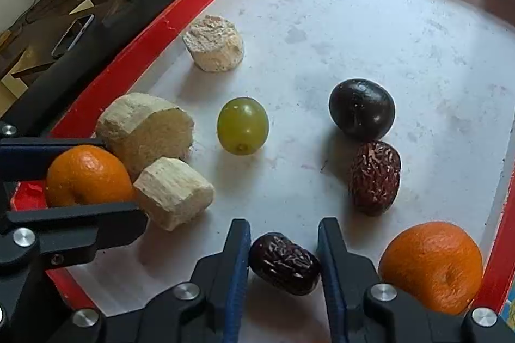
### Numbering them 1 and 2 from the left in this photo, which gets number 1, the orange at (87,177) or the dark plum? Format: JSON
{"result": "the orange"}

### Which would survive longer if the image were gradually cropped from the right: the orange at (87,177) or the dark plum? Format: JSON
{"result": "the orange"}

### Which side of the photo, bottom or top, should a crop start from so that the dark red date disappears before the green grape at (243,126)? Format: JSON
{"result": "bottom"}

